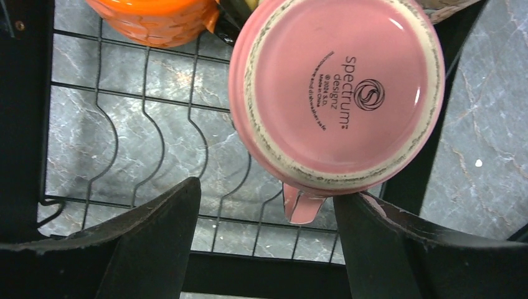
Tell me if the pink cup located at column 336, row 71 is further right than the fingers.
[A] No
[B] Yes
B
